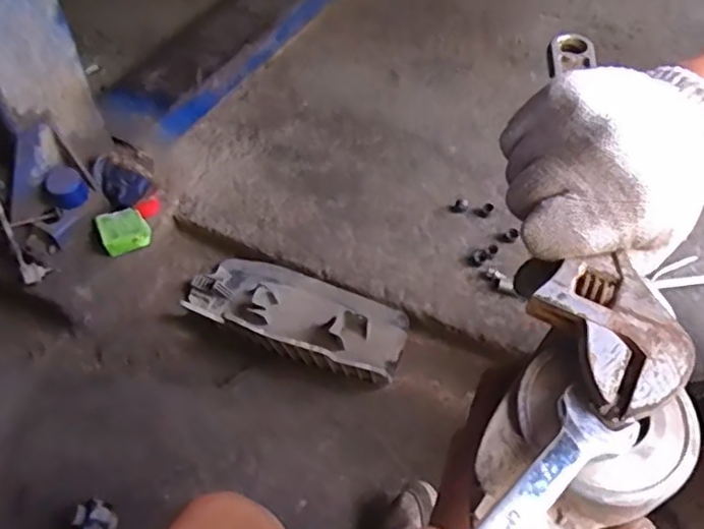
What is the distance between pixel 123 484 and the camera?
999 mm

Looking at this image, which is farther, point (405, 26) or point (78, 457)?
point (405, 26)

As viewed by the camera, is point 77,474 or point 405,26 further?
point 405,26

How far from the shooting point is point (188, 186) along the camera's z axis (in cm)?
136.9

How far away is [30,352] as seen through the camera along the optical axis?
1180 millimetres

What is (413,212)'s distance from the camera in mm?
1331

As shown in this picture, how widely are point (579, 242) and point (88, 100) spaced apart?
1164 mm

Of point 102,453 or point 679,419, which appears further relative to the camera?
point 102,453

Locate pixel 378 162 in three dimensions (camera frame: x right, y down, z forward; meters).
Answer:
(0.062, -0.235, 1.431)

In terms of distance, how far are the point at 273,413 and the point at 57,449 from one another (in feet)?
1.142

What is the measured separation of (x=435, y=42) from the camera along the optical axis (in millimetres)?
1754

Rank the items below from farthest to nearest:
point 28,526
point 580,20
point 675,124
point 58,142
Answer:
point 580,20, point 58,142, point 28,526, point 675,124

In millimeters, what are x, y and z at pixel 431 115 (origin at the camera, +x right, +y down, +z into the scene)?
(203, -378, 1583)

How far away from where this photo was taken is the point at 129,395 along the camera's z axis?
1.064m

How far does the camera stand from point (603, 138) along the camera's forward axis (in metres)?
0.272

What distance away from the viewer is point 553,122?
0.297m

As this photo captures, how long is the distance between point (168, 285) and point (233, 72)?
0.682m

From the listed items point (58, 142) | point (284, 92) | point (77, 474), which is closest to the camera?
point (77, 474)

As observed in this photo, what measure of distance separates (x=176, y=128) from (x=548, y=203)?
134.2cm

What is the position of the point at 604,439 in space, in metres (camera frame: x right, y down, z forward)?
(0.098, 0.068, 0.243)

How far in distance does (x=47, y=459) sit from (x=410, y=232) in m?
0.780

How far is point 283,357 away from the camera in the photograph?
1148mm

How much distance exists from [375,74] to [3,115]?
3.080ft
